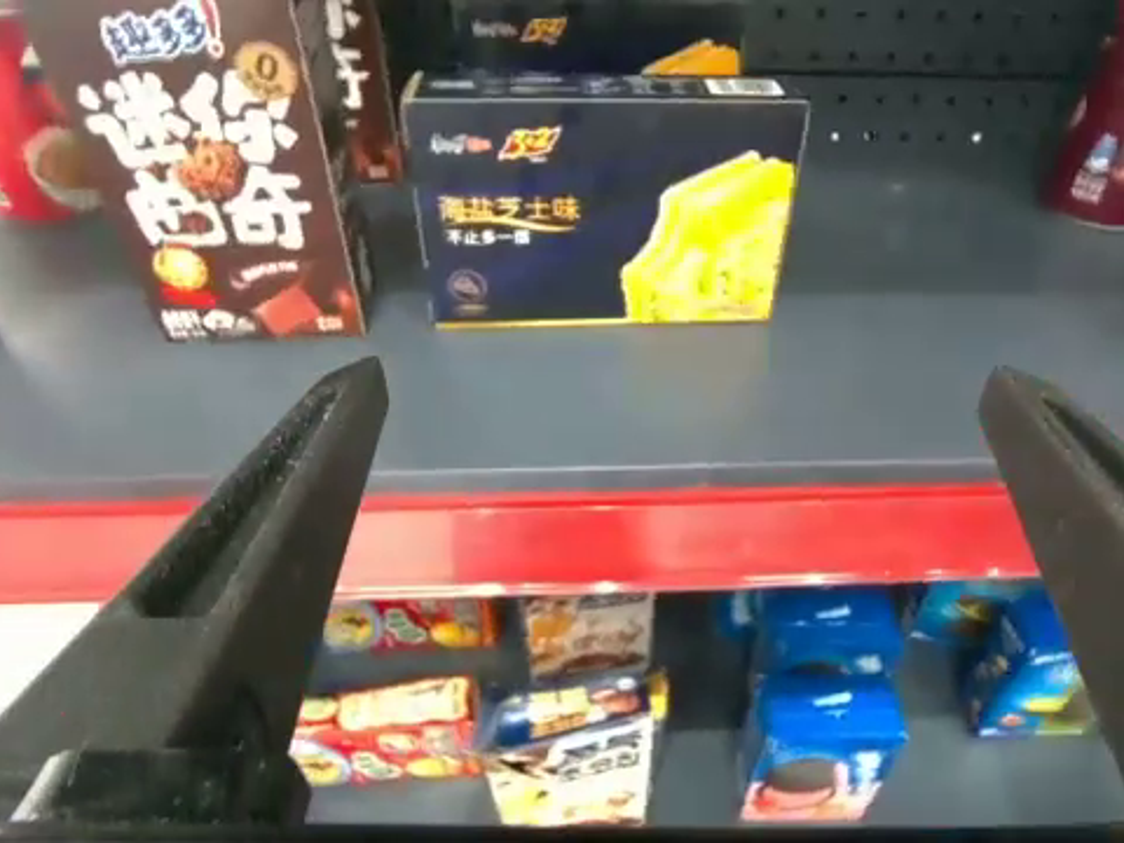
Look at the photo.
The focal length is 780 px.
Operator: Does the dark blue box near <605, 200> have a width larger than 6 centimetres? Format: JSON
Robot: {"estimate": true}
Operator: Not the pixel distance, the real one: how far is the dark blue box near <605, 200> from the red shelf lip near <624, 528> in cm? Format: JSON
Robot: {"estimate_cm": 13.4}
Operator: How far does the camera sit from the dark blue box near <605, 200> in cm? Format: JSON
Robot: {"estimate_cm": 31.8}
Operator: Estimate the camera's range to the red shelf lip near <624, 528>. (in cm) Format: JSON
Robot: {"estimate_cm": 28.8}
Operator: I'd like the real length of the dark blue box near <605, 200>, please. (in cm) Format: JSON
Robot: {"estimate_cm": 15.7}
